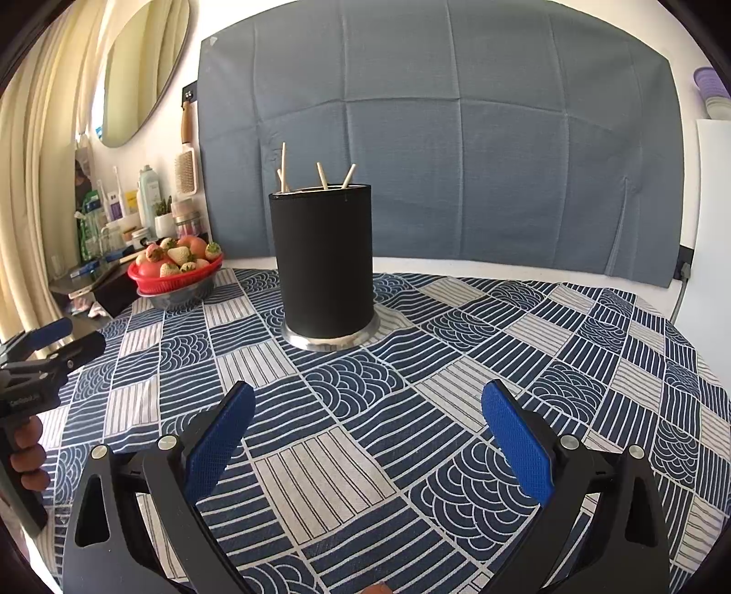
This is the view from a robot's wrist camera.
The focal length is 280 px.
- What's the distance from my viewpoint to the black utensil holder at pixel <324, 265>?
- Looking through the camera, the black utensil holder at pixel <324, 265> is about 261 mm away.
- What depth would a depth sensor at the camera report for point <468, 108>?
- The photo places point <468, 108> at a depth of 378 mm.
- Distance of point <468, 108> relative to the black utensil holder at pixel <324, 265>?
- From the black utensil holder at pixel <324, 265> to point <468, 108> it is 394 mm.
- point <313, 301> further from lens than point <406, 428>
- Yep
- How far away from the viewer does point <224, 357> sit?
- Measured from the camera, point <224, 357> is 282 mm away.
- For this image, determine the depth of point <363, 68>.
- The range from the camera to point <363, 68> is 382 mm.
- i need the depth for point <458, 70>
- The depth of point <458, 70> is 348 mm.
